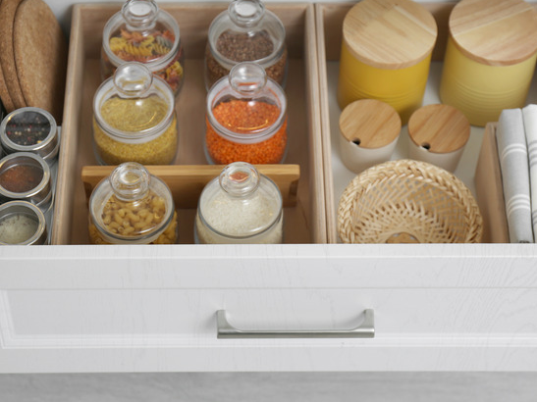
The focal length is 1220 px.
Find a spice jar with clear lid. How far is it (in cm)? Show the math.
Position in the image: (134, 119)
Opposite edges: (129, 62), (138, 162)
Size in the image = sqrt((138 - 129)**2 + (162 - 62)**2) = 100 px
Physical size ~ 11.7 cm
Distance = focal length * physical size / size in the image = 1220 * 11.7 / 100 = 142.7 cm
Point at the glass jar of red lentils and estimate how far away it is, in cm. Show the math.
Position in the image: (245, 118)
Opposite edges: (244, 161), (247, 62)
Size in the image = sqrt((247 - 244)**2 + (161 - 62)**2) = 99 px
Physical size ~ 11.7 cm
Distance = focal length * physical size / size in the image = 1220 * 11.7 / 99 = 144.2 cm
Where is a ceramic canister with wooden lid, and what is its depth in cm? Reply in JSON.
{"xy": [490, 55], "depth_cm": 146.6}
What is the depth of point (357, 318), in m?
1.357
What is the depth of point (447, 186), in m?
1.453
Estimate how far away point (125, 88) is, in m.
1.411
